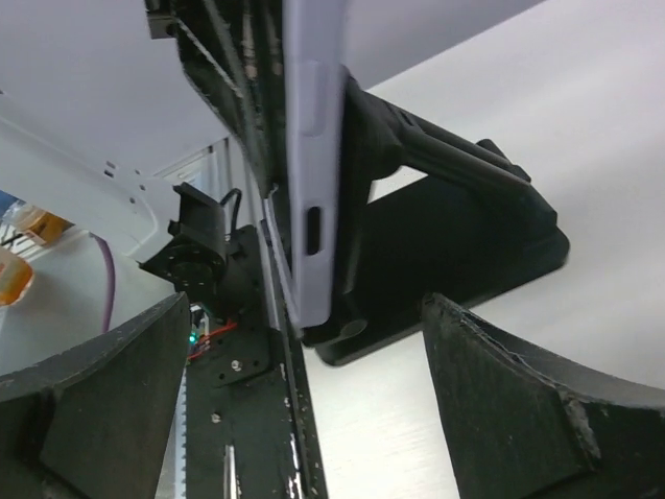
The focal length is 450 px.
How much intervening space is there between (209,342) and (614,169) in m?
0.429

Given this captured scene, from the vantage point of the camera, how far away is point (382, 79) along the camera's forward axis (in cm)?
68.6

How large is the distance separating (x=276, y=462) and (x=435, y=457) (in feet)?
0.452

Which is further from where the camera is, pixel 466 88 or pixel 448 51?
pixel 448 51

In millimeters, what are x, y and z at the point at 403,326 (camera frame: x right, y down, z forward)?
(29, 32, 187)

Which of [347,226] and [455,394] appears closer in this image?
[455,394]

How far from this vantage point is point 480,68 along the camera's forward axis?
563mm

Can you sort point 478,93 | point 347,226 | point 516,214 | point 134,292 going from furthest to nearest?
1. point 134,292
2. point 478,93
3. point 516,214
4. point 347,226

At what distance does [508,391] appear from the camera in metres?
0.084

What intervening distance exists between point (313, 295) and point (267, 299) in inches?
13.86

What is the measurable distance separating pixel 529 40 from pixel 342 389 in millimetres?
470

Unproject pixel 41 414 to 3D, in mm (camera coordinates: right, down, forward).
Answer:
(-42, 24, 63)

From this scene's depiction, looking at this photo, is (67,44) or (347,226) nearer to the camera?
(347,226)

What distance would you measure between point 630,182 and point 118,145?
2.151 ft

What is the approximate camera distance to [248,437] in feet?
1.347

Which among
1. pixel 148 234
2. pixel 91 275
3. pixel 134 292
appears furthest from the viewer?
pixel 91 275

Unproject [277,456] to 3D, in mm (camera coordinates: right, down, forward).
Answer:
(-49, 182, 392)

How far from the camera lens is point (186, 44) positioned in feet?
0.583

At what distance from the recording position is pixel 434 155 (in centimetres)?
14.9

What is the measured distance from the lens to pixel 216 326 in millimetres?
483

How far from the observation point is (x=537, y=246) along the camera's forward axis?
0.606 feet

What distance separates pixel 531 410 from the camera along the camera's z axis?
75mm
